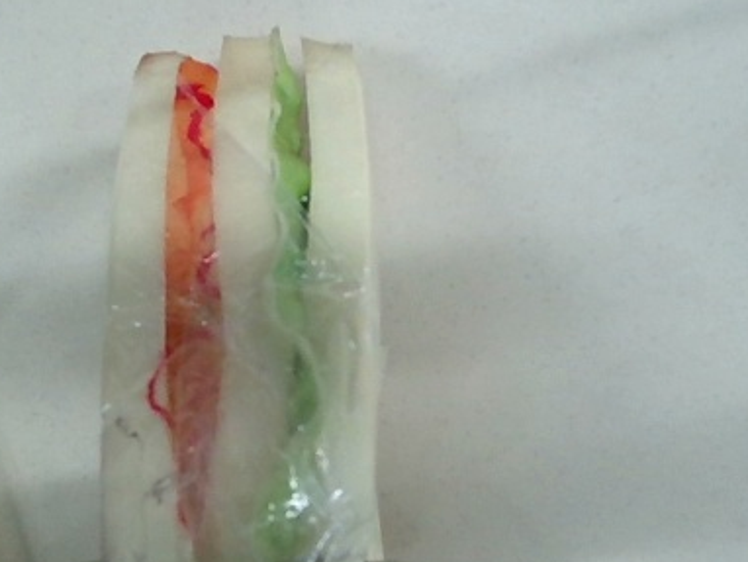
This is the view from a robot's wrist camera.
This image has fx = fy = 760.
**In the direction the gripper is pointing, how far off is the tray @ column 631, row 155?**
Roughly 3.0 centimetres.

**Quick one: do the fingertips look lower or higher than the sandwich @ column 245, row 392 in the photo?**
In the photo, the fingertips appear lower than the sandwich @ column 245, row 392.

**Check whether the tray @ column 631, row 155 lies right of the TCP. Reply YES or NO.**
YES

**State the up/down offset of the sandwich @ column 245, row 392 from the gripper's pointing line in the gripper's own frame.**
Nudge it 4.5 centimetres up.

